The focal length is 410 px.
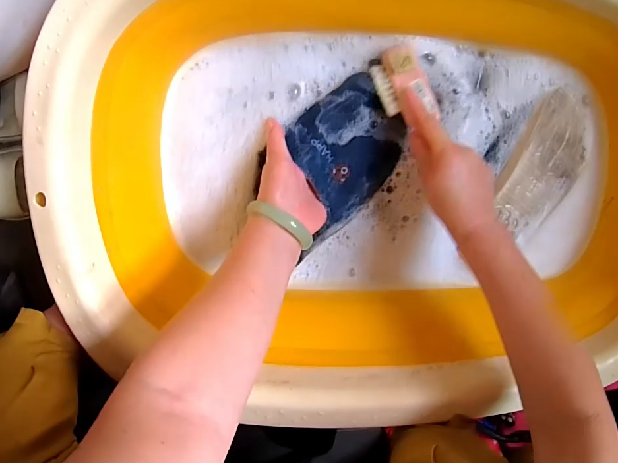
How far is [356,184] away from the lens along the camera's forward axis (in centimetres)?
45.8

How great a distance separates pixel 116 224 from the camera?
389 mm

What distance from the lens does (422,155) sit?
1.345 ft

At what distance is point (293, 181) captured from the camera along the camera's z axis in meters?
0.41

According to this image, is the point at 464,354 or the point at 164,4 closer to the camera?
the point at 164,4

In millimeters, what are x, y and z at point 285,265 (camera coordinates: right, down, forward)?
(-22, 32, 381)

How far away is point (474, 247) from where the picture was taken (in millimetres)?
363

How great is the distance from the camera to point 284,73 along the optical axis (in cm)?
43.0

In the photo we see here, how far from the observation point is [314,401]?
368 millimetres

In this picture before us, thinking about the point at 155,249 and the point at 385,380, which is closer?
the point at 385,380

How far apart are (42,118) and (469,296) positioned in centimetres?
51.5

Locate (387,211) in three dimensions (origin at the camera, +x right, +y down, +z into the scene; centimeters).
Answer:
(9.5, -2.5, 48.6)

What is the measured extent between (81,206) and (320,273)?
29.6cm

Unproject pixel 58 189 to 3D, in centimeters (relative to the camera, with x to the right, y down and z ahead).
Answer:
(-22.0, -3.9, 30.8)

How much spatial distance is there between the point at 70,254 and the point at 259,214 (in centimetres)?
18.8

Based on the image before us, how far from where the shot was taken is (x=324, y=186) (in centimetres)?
44.6

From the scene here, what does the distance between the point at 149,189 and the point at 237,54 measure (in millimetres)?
184

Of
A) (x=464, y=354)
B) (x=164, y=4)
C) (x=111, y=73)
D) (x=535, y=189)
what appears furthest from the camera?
(x=535, y=189)

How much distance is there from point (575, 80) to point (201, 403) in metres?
0.56

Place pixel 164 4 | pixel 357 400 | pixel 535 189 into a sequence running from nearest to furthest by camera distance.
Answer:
pixel 164 4
pixel 357 400
pixel 535 189

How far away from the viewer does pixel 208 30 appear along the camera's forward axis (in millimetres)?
369

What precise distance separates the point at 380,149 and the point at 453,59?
0.466 feet

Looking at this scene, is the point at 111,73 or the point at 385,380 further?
the point at 385,380
